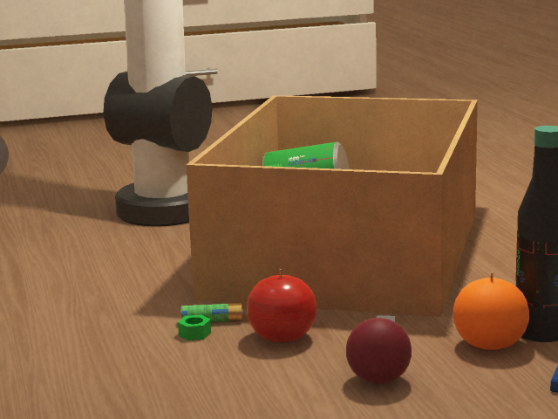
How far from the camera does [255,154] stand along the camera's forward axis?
167.9 centimetres

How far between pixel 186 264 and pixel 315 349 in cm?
32.9

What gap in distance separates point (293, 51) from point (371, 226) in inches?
46.62

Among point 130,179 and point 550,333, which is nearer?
point 550,333

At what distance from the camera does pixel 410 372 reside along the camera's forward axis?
124.8 cm

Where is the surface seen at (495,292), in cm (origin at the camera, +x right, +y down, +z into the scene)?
(22.8, 8.8, 126.5)

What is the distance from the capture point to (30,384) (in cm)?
124.7

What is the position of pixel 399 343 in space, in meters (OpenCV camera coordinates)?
(0.120, 0.133, 1.195)

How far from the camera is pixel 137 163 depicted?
1.765 metres

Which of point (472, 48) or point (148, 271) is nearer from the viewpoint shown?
point (148, 271)

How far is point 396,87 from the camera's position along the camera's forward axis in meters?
2.660

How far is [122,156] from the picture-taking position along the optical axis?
214.7cm

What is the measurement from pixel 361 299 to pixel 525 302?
21.0cm

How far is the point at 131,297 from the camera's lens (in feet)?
4.852

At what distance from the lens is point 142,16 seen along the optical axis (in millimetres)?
1690

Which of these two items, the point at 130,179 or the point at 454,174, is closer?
the point at 454,174

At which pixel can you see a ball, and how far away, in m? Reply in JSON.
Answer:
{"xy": [378, 350], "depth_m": 1.187}

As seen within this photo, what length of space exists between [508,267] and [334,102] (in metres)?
0.380
